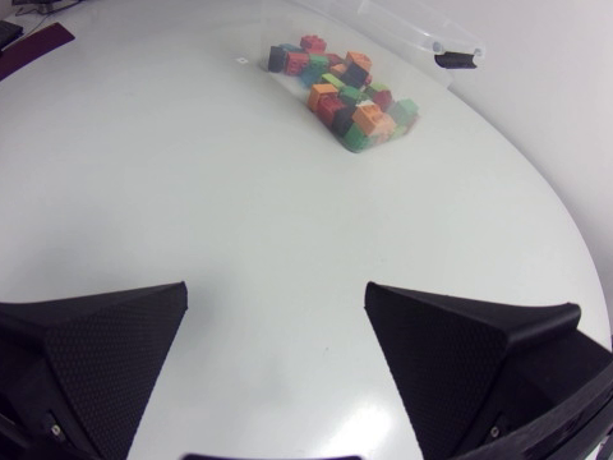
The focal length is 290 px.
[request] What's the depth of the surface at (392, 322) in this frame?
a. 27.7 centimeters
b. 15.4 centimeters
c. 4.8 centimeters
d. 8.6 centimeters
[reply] d
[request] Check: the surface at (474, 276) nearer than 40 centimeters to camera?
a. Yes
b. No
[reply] a
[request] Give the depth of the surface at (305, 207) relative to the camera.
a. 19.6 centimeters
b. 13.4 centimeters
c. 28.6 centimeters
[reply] c
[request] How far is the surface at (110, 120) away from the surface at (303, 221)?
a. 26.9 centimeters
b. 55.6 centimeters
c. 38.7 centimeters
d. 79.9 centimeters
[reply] a
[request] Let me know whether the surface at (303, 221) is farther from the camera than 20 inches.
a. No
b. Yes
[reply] a
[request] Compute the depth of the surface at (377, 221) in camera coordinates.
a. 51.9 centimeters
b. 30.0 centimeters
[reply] b
